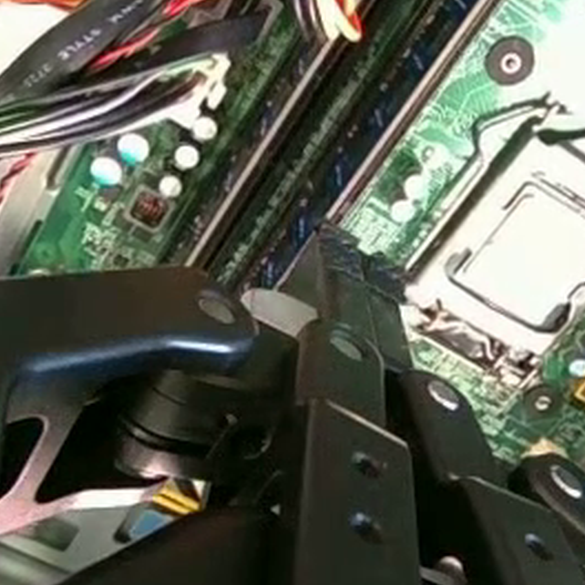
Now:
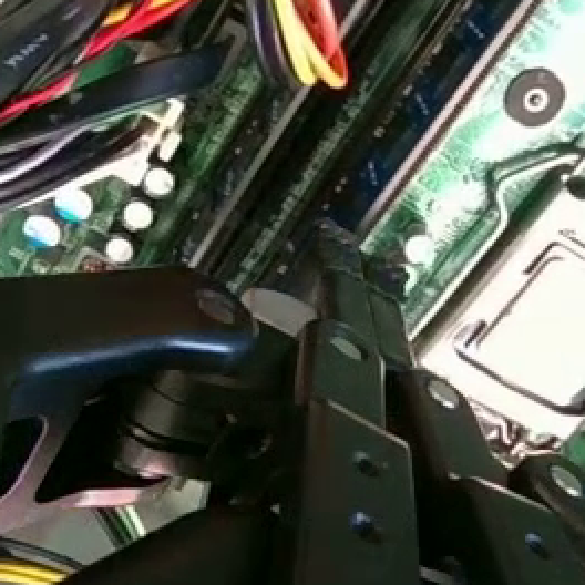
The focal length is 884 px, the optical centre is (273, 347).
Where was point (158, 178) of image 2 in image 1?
[204, 125]
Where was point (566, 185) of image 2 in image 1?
[536, 134]
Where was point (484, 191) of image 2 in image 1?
[469, 140]
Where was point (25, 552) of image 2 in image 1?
hidden
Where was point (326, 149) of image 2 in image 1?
[340, 104]
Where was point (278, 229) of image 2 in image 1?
[299, 172]
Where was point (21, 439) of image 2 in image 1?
on the gripper
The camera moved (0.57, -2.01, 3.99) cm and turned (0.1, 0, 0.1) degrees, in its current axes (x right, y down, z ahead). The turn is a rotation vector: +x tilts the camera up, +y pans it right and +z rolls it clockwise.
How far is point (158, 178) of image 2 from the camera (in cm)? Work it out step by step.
Same point in image 1: (204, 125)
Lens distortion: small
Without the rotation = (204, 125) rotated by (-0.1, 0, -0.1) degrees = (204, 127)
Parallax in y = 127 − 178 = -51 px
Pixels from centre = 127 − 347 = -220 px
Depth = (focal length × move down − pixels from centre × move ahead) / parallax = (884 × (-2.01) − (-220) × 3.99) / (-51) = (-1776.84 − (-877.8)) / (-51) = -899.04 / (-51) = 17.6 cm
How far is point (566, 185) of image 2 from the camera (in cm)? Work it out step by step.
Same point in image 1: (536, 134)
Lens distortion: small
Without the rotation = (536, 134) rotated by (-0.1, 0, -0.1) degrees = (536, 135)
Parallax in y = 135 − 185 = -50 px
Pixels from centre = 135 − 347 = -212 px
Depth = (focal length × move down − pixels from centre × move ahead) / parallax = (884 × (-2.01) − (-212) × 3.99) / (-50) = (-1776.84 − (-845.88)) / (-50) = -930.96 / (-50) = 18.6 cm
